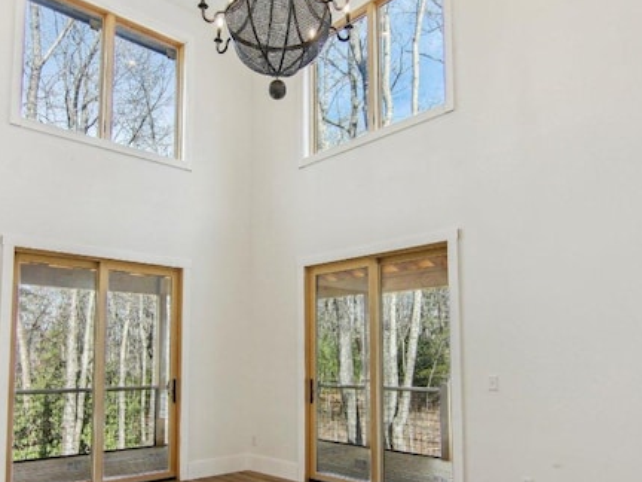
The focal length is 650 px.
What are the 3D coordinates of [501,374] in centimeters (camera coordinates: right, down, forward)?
(132, 97, 488)

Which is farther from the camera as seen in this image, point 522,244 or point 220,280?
point 220,280

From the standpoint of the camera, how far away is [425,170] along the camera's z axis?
5631 millimetres

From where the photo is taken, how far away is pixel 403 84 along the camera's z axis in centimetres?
607

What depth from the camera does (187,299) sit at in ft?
21.8

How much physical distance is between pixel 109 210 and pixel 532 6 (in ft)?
13.3

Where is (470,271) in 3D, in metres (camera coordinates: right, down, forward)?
(1.16, 0.24, 5.20)

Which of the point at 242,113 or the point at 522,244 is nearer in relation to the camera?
the point at 522,244

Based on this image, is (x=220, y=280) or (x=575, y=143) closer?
(x=575, y=143)

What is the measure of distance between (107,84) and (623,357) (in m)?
5.10

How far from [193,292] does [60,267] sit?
1417mm

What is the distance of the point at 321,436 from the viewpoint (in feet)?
20.9

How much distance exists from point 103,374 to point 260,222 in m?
2.36

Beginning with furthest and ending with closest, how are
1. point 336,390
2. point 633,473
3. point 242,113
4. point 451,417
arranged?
point 242,113
point 336,390
point 451,417
point 633,473

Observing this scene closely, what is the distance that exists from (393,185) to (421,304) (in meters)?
1.08

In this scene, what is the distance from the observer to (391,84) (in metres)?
6.19

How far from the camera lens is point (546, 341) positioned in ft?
15.3

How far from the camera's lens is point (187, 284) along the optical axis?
6666 mm

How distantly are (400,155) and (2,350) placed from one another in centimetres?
377

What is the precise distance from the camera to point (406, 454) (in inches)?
221

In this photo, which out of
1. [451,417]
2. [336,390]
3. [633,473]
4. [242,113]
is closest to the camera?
[633,473]

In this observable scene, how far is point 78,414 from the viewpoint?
227 inches

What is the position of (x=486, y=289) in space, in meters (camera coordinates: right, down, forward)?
(1.26, 0.37, 5.08)
